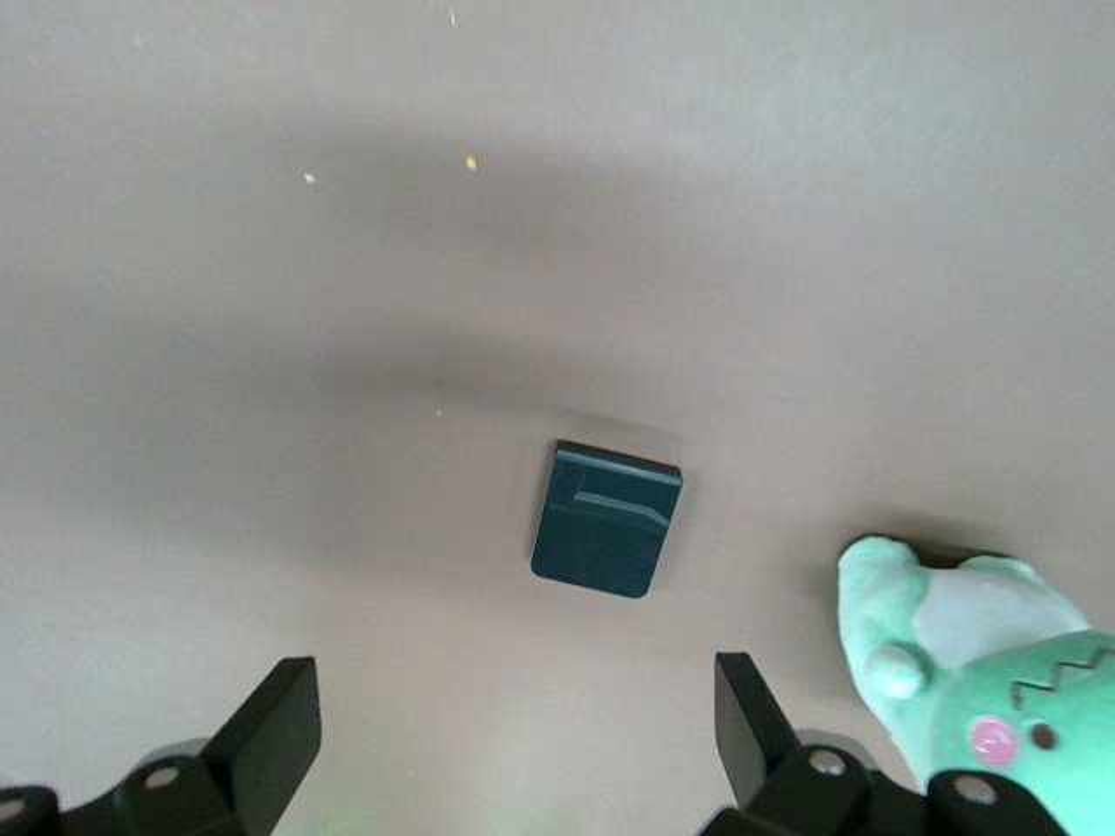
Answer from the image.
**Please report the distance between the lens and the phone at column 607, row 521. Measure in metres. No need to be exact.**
0.37 metres

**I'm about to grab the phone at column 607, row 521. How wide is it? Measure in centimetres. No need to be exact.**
7 centimetres

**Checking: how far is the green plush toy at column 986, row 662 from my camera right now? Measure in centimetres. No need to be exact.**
26 centimetres

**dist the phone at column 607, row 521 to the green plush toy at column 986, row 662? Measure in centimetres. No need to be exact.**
18 centimetres

